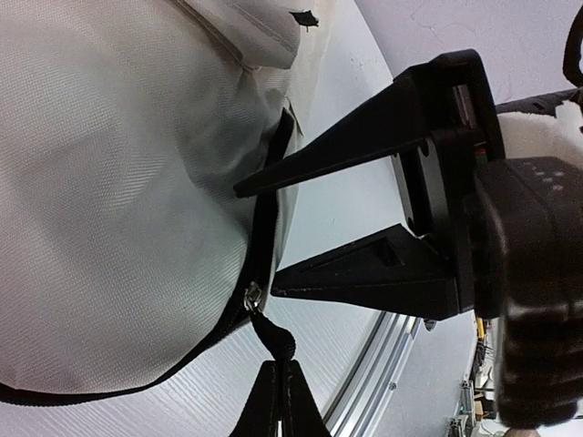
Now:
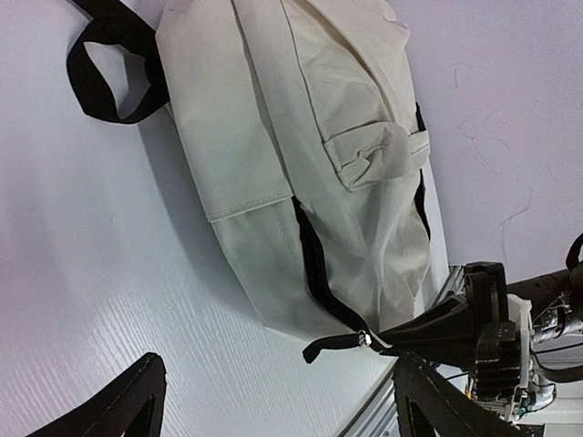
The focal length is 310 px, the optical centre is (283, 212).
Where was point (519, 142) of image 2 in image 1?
[486, 23]
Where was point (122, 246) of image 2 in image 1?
out of view
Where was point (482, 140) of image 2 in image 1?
[442, 27]
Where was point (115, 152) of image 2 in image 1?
out of view
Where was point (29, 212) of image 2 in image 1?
out of view
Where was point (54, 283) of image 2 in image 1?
out of view
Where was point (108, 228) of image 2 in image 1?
out of view
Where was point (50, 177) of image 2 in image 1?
out of view
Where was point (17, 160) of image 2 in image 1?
out of view
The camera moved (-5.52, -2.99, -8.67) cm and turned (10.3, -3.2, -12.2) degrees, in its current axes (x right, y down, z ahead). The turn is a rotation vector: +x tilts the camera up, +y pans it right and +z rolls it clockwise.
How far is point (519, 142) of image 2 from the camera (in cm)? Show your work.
In image 1: (486, 23)
Lens distortion: too large to triangulate
Estimated depth ≈ 51.9 cm
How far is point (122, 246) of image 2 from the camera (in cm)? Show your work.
In image 1: out of view, so can't triangulate
Estimated depth ≈ 19.1 cm
